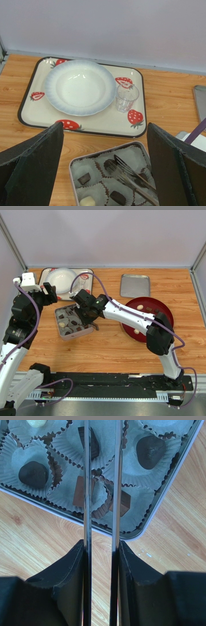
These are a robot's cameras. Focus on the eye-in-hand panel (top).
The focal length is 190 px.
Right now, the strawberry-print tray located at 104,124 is 378 millimetres from the gripper tips.
